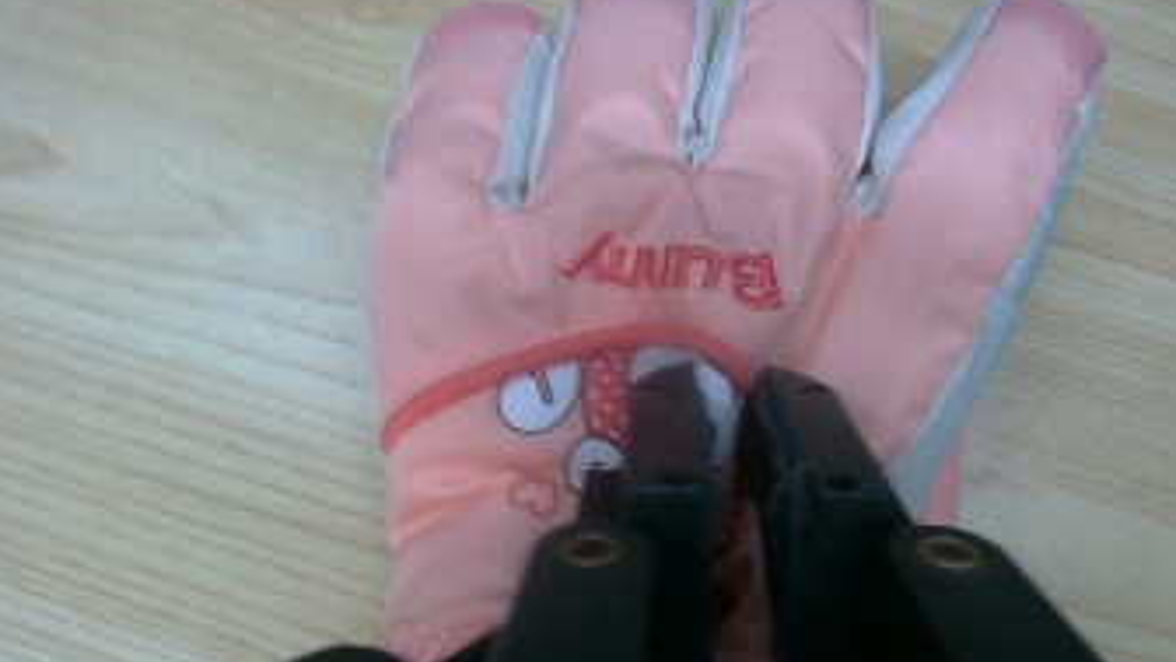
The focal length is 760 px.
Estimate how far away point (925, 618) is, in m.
0.063
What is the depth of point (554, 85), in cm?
12.4
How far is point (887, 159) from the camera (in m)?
0.121
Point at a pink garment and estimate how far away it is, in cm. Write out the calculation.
Pixel: (561, 197)
Edge pixels: (372, 322), (1013, 322)
Size in pixels = 1013 - 372 = 641 px
Actual size ≈ 9.4 cm
Depth = focal length * actual size / size in pixels = 760 * 9.4 / 641 = 11.1 cm
